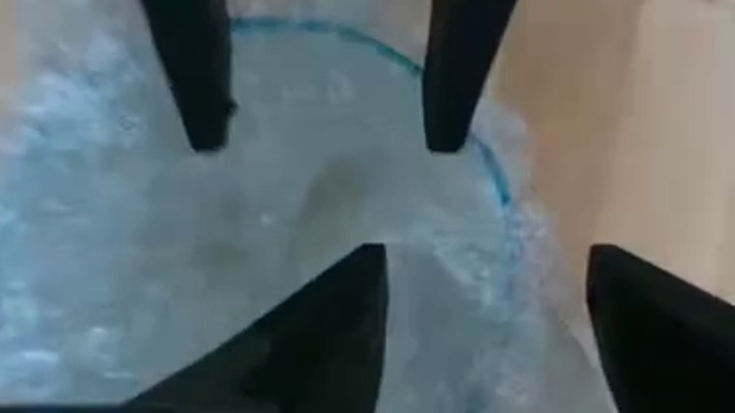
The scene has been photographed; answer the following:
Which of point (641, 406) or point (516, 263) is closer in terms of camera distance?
point (641, 406)

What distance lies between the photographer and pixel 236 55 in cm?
22.0

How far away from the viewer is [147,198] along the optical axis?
22.0 centimetres

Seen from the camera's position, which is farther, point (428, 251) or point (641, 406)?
point (428, 251)

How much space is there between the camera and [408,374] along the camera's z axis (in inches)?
8.44

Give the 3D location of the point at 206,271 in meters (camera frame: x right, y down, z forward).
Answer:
(-0.052, 0.021, 0.218)

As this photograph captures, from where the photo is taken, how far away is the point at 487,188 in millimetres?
217

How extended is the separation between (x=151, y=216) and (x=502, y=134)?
0.398 ft

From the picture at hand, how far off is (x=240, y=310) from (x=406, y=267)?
0.056 m

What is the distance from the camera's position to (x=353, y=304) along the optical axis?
0.270 ft

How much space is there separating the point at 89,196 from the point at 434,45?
15.9cm

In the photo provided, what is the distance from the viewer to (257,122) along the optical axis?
8.64 inches

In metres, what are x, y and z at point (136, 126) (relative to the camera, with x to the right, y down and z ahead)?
(-0.077, -0.027, 0.221)

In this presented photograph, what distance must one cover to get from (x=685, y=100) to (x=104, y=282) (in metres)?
0.209

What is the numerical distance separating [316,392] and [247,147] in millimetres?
160

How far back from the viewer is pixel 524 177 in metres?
0.217

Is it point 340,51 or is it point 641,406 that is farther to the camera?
point 340,51

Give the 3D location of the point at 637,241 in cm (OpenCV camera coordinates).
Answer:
(9.5, 1.3, 21.5)

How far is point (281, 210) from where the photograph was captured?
8.58 inches

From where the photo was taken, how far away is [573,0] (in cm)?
21.8

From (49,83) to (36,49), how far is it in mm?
12
